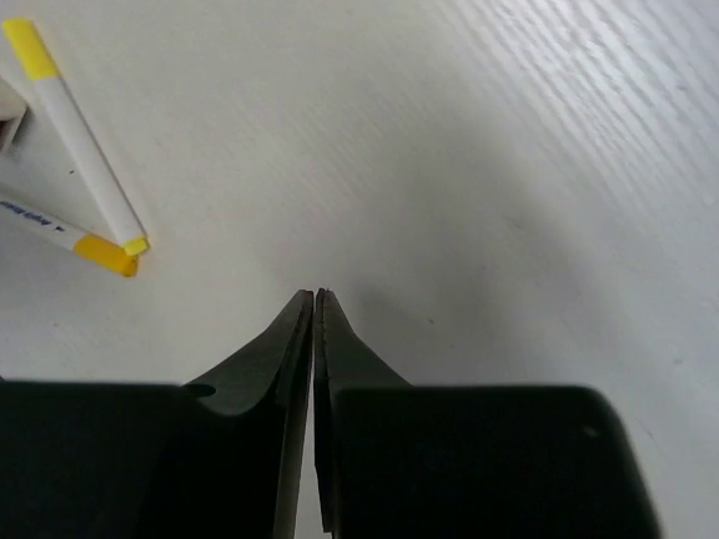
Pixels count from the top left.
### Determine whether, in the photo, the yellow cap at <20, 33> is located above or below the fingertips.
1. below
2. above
2

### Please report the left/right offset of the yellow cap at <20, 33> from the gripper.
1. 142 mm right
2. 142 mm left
2

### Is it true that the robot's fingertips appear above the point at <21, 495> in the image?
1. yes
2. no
1

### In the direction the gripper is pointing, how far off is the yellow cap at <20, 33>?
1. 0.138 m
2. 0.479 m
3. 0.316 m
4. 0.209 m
1

